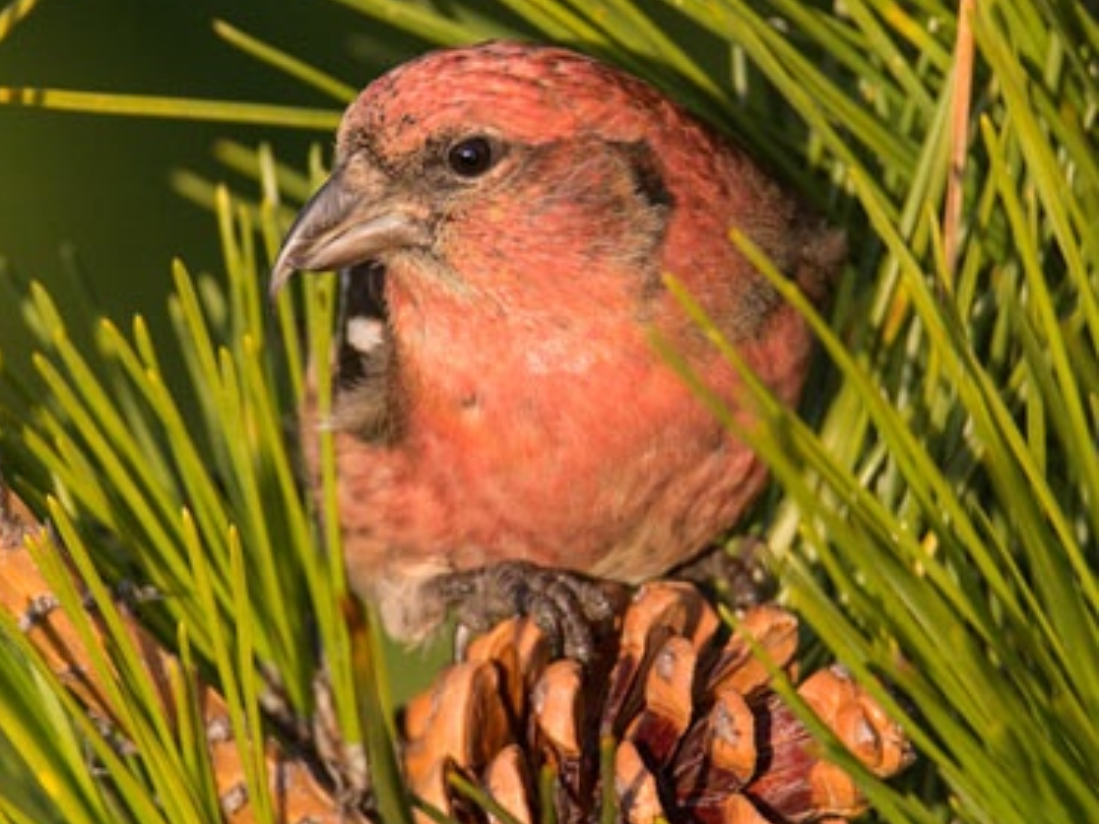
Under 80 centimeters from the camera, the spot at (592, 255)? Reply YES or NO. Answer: YES.
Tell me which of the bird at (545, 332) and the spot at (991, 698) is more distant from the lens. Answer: The bird at (545, 332).
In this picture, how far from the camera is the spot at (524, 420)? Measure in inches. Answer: Roughly 16.1 inches.
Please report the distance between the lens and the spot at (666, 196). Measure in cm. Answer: Roughly 41.1 centimeters.
